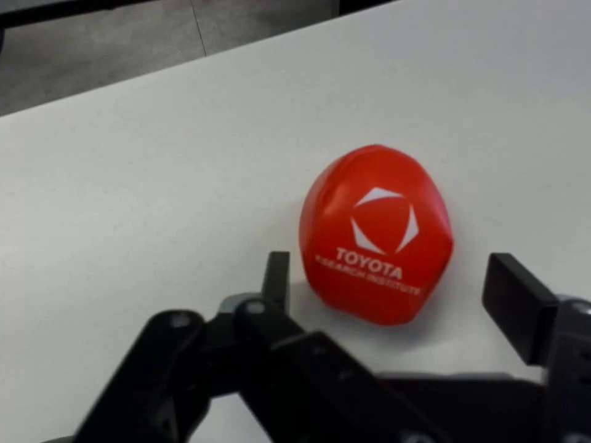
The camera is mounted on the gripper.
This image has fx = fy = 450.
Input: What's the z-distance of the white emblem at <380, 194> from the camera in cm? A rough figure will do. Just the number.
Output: 13
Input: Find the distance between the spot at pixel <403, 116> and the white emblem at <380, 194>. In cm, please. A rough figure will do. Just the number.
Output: 6
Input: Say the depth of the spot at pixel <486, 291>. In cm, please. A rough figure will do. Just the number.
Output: 16
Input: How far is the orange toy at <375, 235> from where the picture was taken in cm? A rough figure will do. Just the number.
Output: 13
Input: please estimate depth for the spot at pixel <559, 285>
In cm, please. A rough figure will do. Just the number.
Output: 18
